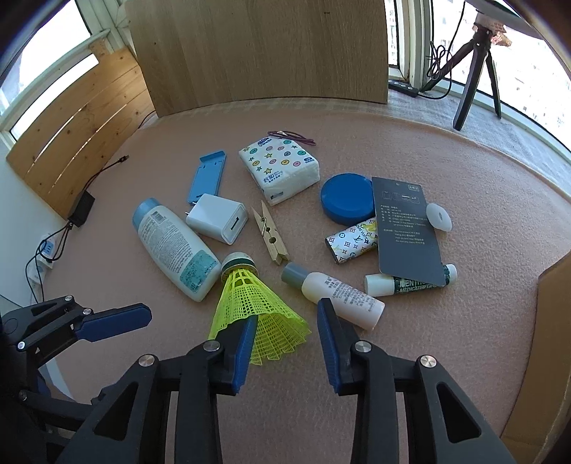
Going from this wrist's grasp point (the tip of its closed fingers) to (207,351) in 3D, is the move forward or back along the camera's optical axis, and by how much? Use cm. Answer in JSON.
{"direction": "back", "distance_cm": 5.6}

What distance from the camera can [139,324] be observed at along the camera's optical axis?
12.1cm

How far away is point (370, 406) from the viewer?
0.158ft

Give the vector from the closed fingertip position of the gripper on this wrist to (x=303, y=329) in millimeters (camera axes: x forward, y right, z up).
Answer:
(-1, 10, -13)

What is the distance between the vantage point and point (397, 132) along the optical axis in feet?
0.717

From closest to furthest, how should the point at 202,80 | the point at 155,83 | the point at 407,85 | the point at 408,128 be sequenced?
the point at 408,128 < the point at 407,85 < the point at 202,80 < the point at 155,83

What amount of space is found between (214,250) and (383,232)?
0.141 meters

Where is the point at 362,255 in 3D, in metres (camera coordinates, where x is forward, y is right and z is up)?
(0.159, 0.057, -0.006)

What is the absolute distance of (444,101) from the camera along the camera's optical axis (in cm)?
24.8

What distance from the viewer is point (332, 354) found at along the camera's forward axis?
3.00 inches

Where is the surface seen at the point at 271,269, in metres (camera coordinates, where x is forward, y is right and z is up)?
(0.171, -0.012, -0.017)

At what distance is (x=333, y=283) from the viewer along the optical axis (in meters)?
0.137

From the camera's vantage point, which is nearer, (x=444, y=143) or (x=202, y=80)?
(x=444, y=143)

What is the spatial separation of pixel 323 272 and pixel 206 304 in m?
0.098

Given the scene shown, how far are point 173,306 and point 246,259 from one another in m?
0.087

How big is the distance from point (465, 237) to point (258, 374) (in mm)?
199

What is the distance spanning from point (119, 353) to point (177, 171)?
24.6 centimetres

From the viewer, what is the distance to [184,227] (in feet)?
0.605

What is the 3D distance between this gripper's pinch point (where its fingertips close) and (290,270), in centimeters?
3.0

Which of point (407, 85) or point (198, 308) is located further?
point (407, 85)

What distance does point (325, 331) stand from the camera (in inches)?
3.63

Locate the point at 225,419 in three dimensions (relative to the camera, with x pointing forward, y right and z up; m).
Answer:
(0.120, -0.045, -0.126)

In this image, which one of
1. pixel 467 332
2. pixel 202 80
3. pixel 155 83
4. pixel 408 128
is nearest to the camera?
pixel 467 332

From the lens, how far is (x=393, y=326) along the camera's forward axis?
13.0cm

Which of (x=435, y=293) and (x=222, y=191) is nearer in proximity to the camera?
(x=435, y=293)

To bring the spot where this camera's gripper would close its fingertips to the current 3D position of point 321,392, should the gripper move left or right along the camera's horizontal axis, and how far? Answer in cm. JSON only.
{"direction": "right", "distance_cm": 2.2}

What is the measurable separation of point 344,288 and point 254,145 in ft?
0.543
